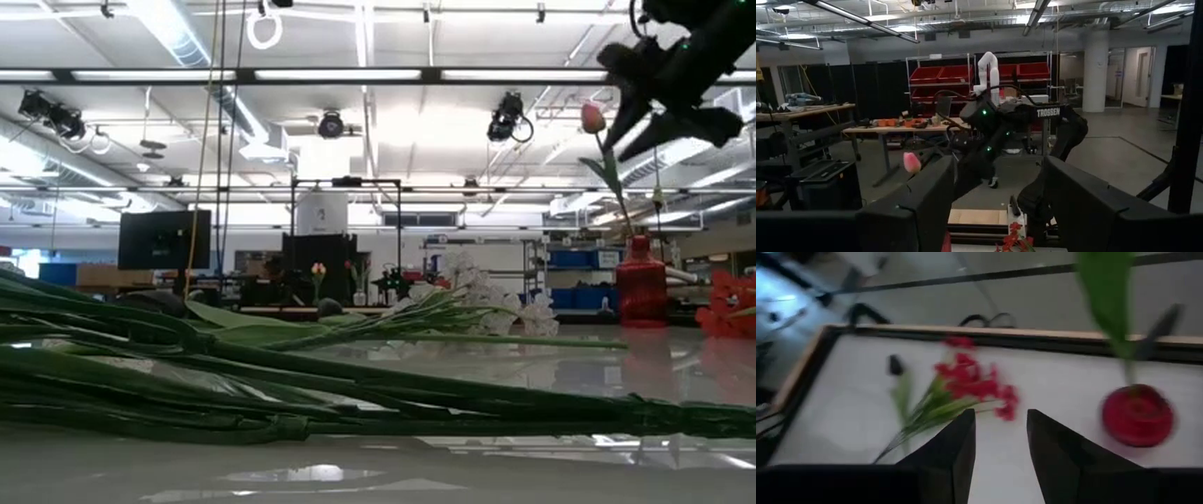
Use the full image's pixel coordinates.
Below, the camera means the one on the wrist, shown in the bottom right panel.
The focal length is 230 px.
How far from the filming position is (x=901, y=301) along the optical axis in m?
2.243

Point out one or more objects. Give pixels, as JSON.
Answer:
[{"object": "red vase", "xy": [1138, 414]}]

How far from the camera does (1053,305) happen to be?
1433 millimetres

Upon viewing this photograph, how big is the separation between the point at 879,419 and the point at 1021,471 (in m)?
0.312

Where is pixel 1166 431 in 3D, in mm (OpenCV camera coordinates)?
(163, 45, 199)

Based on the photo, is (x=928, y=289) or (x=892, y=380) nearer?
(x=892, y=380)

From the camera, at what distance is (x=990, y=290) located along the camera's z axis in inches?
68.51

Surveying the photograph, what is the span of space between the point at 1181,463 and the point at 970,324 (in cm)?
156.7

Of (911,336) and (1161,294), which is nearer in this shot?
(911,336)

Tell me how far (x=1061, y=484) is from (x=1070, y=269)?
1705 millimetres

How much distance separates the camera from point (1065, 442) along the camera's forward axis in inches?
2.82

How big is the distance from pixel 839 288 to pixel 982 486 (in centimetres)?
366.2

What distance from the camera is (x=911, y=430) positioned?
0.413 metres

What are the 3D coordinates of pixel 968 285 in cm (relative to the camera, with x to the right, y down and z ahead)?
(-10.7, -77.5, 187.9)

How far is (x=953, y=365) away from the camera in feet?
1.284

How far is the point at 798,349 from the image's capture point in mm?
2868

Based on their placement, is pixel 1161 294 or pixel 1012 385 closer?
pixel 1012 385

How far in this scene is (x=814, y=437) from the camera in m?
0.544
